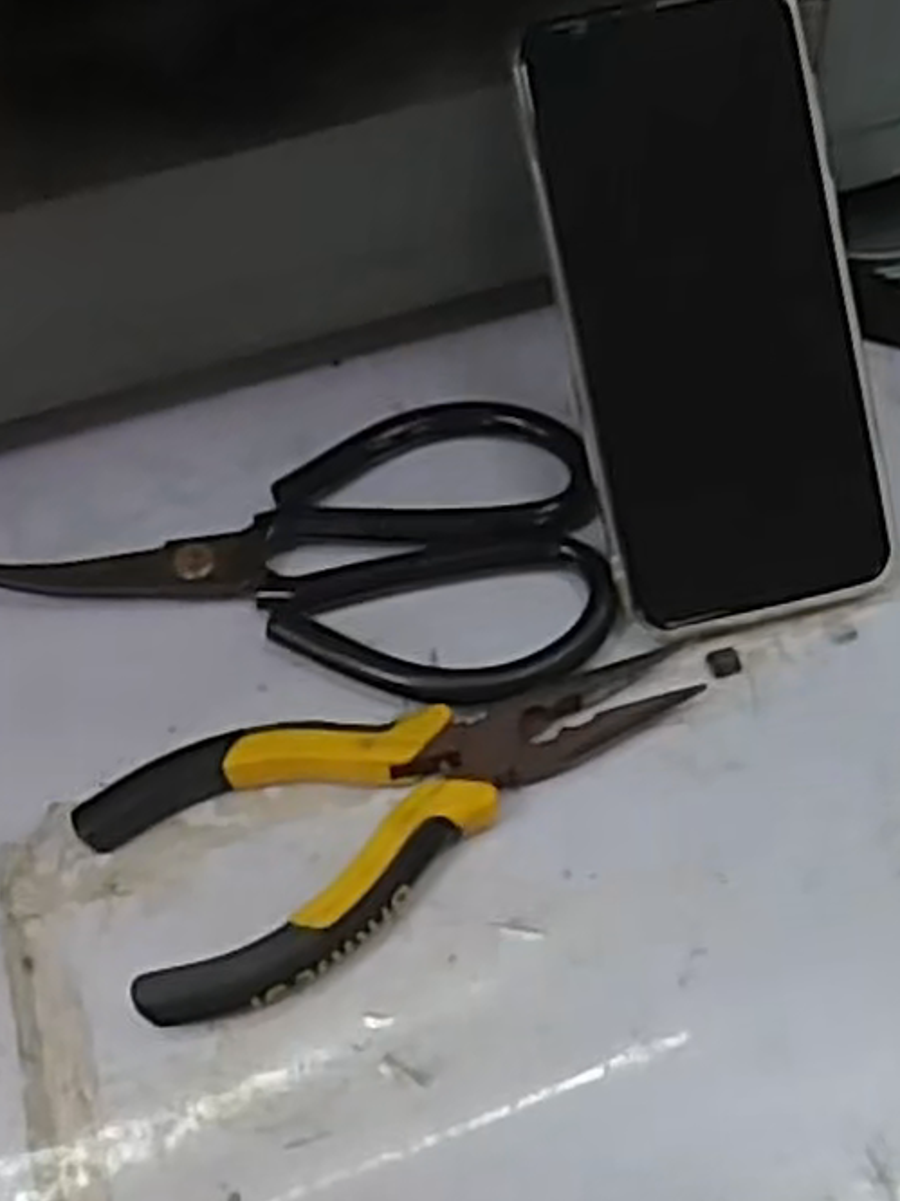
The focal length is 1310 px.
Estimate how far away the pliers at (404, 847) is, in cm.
33.1
